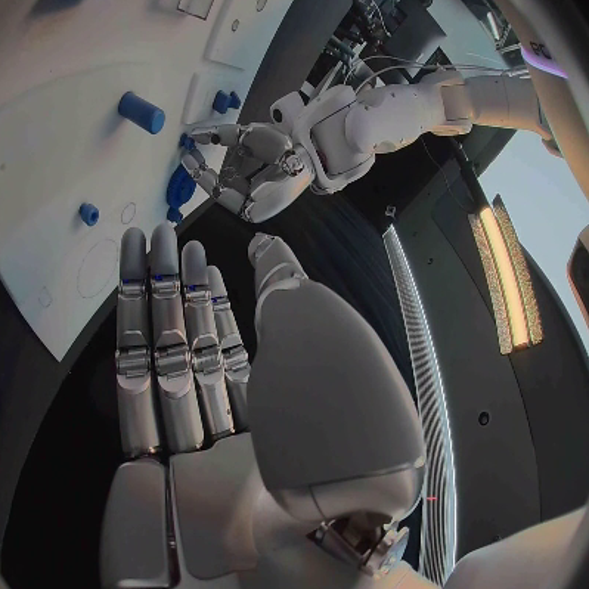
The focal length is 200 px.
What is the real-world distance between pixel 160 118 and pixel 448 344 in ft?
7.543

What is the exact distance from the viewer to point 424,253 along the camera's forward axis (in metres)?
2.352

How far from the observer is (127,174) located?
143 millimetres

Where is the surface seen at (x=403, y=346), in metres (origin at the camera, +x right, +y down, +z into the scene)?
(1.197, 0.426, 1.968)

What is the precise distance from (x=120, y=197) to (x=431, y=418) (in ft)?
7.224

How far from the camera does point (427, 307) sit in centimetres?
203.9

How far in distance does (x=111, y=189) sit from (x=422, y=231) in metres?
3.186

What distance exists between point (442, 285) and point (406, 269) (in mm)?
617

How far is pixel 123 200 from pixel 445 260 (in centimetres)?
276.1

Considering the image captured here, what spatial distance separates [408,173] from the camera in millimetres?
2680

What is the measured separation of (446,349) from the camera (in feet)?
5.407

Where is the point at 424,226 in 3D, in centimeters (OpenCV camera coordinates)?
(187.5, -79.9, 250.3)

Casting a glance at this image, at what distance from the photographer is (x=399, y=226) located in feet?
9.671

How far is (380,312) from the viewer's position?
192.1 cm

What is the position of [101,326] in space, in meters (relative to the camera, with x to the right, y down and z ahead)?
(-0.290, 0.034, 0.207)

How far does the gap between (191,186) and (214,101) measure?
10.9 centimetres

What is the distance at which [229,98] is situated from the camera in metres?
0.209

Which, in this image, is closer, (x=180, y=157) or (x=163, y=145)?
(x=163, y=145)

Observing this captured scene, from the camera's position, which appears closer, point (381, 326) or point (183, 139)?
point (183, 139)

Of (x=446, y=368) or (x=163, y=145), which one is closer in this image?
(x=163, y=145)

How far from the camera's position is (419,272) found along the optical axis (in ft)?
7.584

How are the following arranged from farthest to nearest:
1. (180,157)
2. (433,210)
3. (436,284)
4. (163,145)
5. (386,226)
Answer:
(386,226), (433,210), (436,284), (180,157), (163,145)

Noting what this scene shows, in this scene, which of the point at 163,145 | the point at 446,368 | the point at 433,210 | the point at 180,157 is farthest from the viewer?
the point at 433,210
